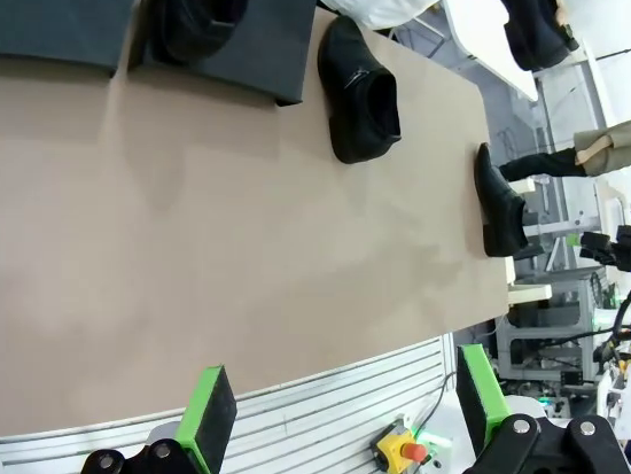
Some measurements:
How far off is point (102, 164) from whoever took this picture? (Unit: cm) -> 41.1 centimeters.
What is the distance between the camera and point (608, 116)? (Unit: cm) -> 307.4 centimeters.
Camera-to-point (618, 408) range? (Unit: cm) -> 195.3 centimeters.
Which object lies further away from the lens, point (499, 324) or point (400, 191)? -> Point (499, 324).
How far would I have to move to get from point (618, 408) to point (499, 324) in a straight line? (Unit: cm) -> 102.6 centimeters.
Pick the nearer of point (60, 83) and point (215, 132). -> Point (60, 83).
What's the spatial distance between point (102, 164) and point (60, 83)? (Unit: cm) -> 11.1 centimeters.
